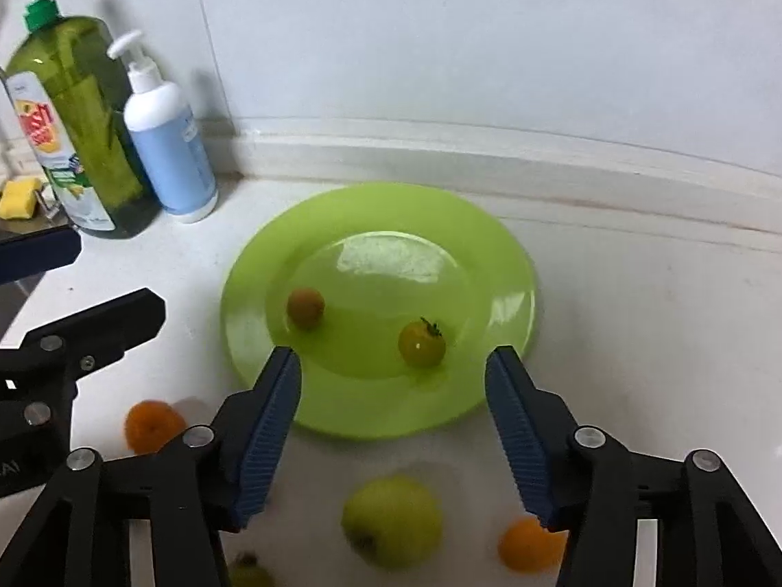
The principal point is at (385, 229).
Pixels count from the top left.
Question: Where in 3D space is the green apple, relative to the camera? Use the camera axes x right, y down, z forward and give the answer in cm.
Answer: [0.0, 12.4, 15.8]

